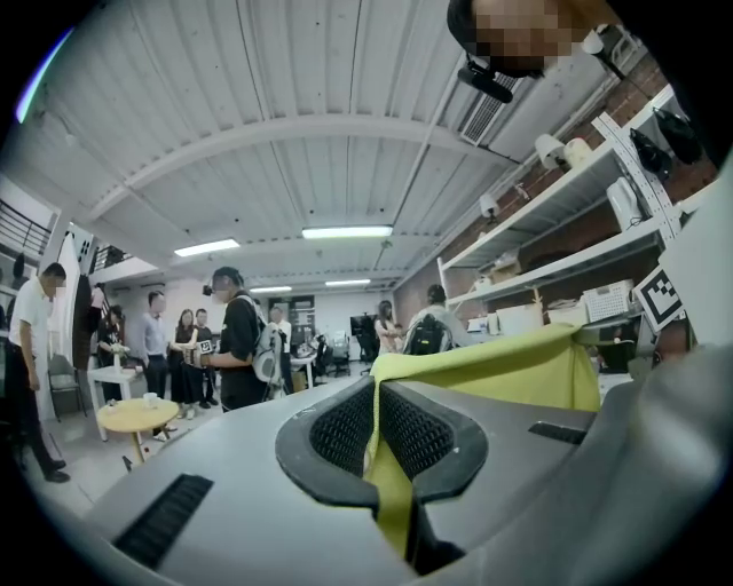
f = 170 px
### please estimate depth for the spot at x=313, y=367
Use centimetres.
311.6 cm.

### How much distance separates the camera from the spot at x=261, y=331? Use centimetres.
94.6 cm.

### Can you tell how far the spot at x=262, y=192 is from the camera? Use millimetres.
1722 mm.

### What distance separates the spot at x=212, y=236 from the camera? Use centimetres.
223.7 cm.

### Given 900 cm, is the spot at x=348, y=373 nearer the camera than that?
Yes.

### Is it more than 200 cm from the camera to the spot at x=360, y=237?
Yes.

